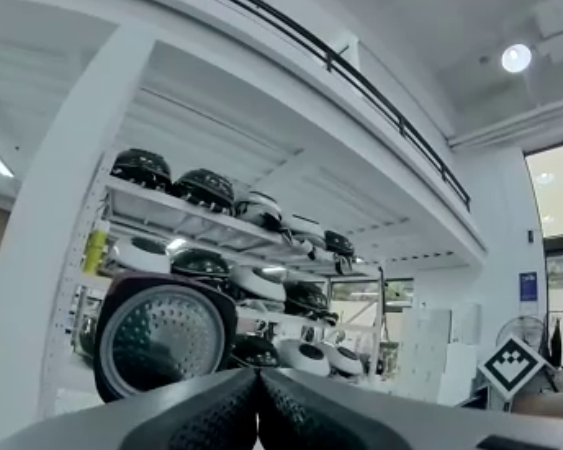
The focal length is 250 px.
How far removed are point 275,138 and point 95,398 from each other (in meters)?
2.23

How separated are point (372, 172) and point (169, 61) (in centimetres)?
168.6

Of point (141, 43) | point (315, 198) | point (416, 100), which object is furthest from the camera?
point (416, 100)

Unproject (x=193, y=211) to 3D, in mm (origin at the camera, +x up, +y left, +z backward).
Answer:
(66, 406, -1113)

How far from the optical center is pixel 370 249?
4.82 metres

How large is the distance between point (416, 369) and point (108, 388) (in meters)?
5.04

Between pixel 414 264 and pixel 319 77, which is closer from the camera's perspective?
pixel 319 77

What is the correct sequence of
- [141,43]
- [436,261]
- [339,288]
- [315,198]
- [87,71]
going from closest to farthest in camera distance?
[87,71] → [141,43] → [315,198] → [436,261] → [339,288]

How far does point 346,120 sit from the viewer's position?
71.76 inches

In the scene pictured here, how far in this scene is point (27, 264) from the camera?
1.965 ft

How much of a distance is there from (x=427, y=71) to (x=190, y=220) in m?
5.02

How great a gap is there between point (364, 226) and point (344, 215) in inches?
20.62

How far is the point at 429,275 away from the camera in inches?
183.28

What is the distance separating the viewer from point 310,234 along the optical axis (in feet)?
4.87

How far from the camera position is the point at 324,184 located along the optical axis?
2845 millimetres

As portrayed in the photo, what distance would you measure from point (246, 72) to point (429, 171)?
2.10 m

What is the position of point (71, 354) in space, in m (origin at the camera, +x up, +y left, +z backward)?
(-0.632, 1.040, -0.880)

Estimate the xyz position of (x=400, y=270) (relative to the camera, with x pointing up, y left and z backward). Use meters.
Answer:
(-0.972, -2.639, -5.240)

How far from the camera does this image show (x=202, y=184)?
1122 millimetres

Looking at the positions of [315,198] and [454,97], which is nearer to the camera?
[315,198]

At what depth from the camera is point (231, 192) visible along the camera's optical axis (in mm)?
1256

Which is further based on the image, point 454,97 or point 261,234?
point 454,97

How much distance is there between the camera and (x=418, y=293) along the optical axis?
15.196 ft
